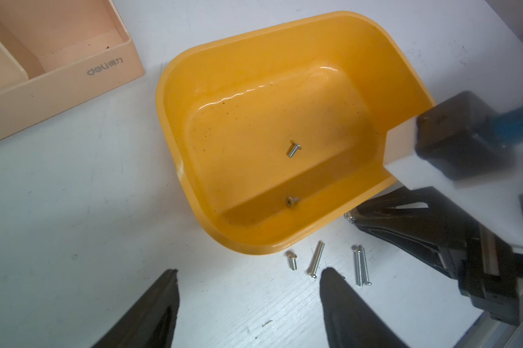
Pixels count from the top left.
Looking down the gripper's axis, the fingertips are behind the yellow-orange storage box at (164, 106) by 94 millimetres.
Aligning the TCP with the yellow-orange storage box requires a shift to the left.
